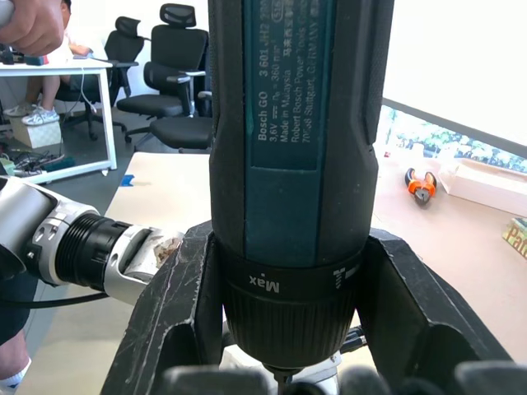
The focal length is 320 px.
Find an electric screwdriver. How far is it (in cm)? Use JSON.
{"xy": [299, 74], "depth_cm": 5.8}
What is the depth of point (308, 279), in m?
0.070
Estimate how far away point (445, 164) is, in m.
0.607
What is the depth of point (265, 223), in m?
0.067
